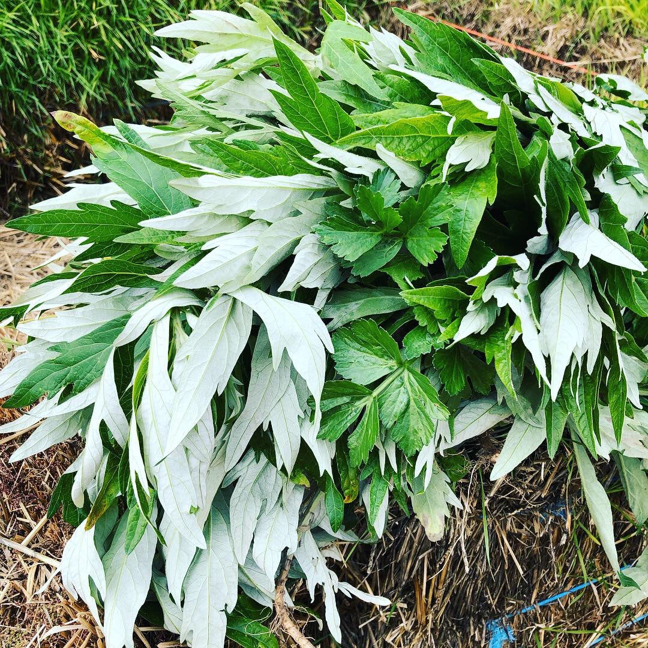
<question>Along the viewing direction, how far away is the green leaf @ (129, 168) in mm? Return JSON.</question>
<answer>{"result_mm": 756}</answer>
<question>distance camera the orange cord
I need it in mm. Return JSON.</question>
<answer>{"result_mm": 1196}</answer>
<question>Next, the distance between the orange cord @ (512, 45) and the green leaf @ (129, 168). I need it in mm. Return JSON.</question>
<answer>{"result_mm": 633}</answer>
